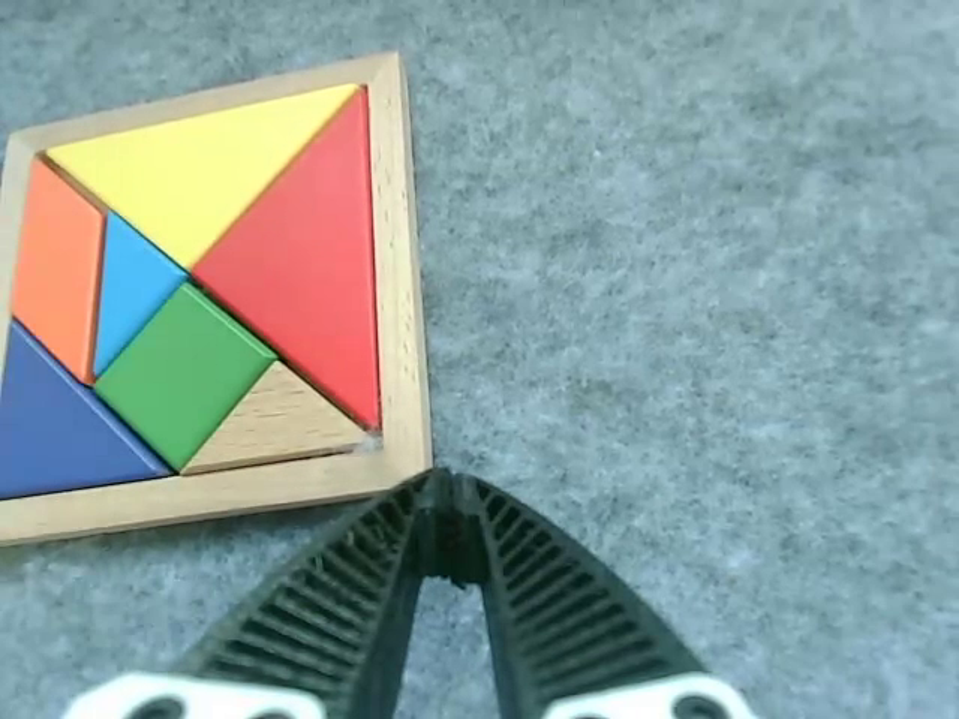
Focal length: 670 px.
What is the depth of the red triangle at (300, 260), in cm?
17.0
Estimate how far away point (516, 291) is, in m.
0.160
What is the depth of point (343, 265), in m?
0.161
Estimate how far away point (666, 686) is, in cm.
7.6
